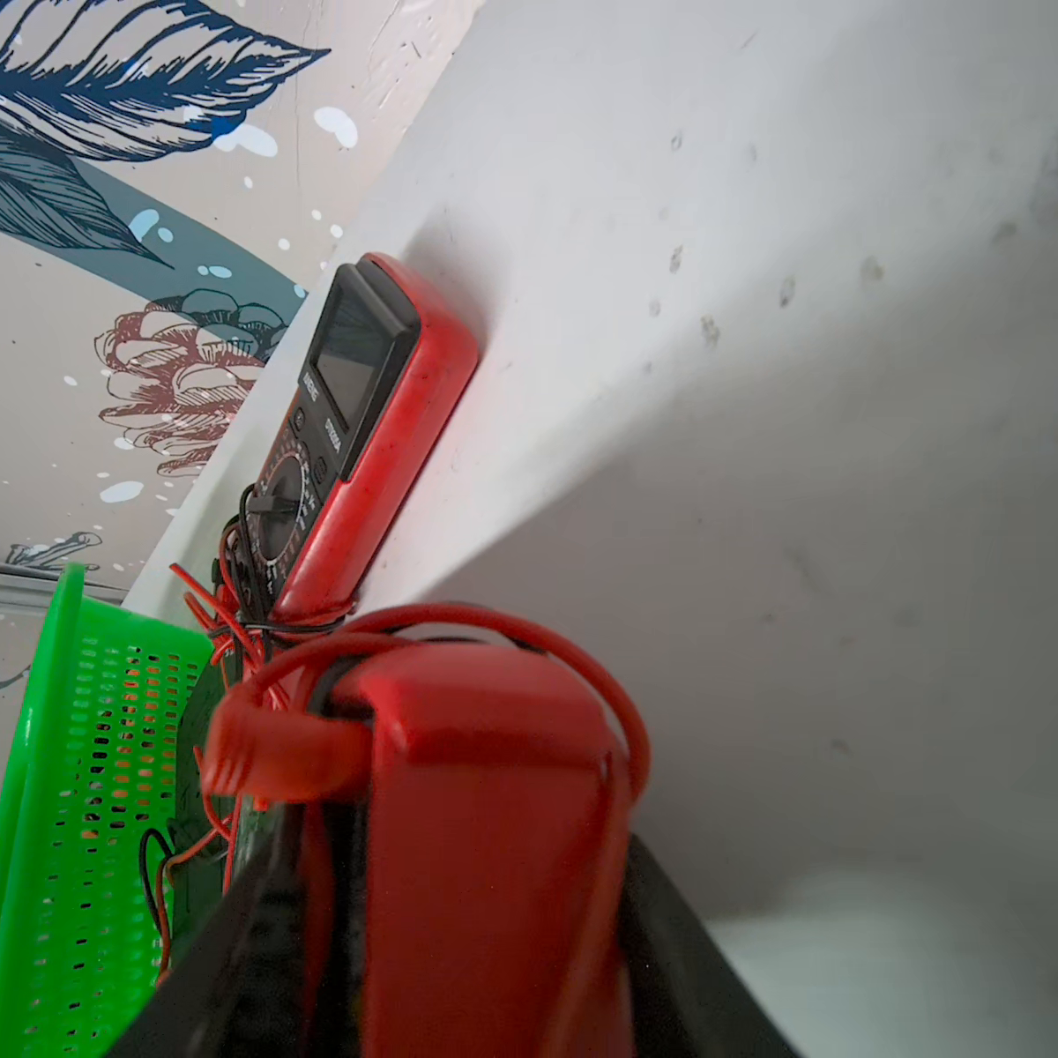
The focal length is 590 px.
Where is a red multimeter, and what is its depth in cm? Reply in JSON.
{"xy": [393, 354], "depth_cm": 20.5}
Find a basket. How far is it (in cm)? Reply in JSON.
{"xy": [64, 945], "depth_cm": 26.3}
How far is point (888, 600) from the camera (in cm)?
10.3
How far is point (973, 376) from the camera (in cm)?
9.9
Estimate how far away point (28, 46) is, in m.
0.33
